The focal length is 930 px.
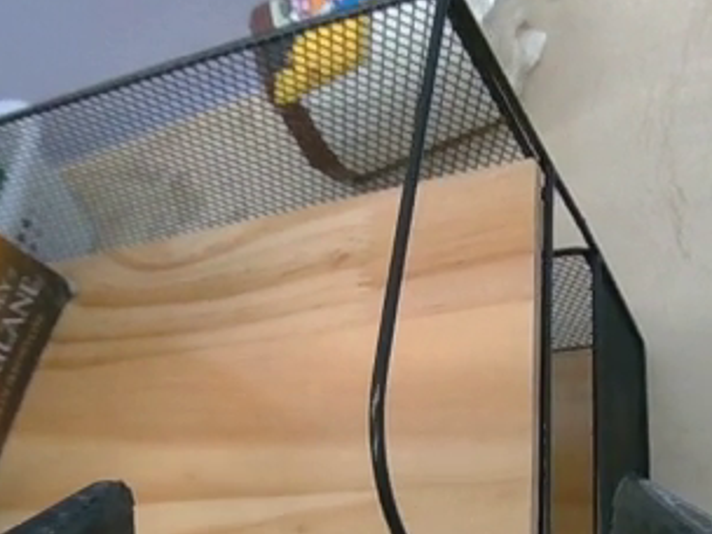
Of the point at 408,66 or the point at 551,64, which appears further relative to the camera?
the point at 551,64

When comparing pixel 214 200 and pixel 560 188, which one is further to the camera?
pixel 214 200

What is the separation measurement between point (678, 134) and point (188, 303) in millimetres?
283

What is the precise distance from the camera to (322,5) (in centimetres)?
50.9

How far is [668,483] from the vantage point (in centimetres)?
40.9

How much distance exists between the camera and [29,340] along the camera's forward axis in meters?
0.386

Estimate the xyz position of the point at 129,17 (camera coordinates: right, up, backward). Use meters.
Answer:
(-0.147, 0.161, -0.630)

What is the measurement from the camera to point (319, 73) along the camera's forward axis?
29.5cm

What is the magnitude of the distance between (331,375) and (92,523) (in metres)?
0.192

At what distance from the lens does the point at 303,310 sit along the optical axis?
0.336 metres

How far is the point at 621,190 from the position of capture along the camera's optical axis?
495 millimetres

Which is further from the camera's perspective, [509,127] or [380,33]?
[509,127]

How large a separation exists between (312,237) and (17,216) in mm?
126

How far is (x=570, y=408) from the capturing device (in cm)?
43.2

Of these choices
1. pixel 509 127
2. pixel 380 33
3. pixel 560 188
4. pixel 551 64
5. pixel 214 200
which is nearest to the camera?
pixel 380 33

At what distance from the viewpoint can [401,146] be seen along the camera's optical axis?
324 mm

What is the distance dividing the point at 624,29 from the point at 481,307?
1.012 ft

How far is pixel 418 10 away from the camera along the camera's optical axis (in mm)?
267

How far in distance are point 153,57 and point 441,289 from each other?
415mm

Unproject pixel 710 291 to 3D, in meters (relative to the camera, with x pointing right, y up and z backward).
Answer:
(0.172, -0.012, -0.445)

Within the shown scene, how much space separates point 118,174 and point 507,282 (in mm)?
154

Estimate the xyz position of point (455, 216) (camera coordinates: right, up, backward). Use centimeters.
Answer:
(3.5, 1.7, -32.4)

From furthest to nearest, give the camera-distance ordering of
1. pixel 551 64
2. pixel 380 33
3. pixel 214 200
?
1. pixel 551 64
2. pixel 214 200
3. pixel 380 33
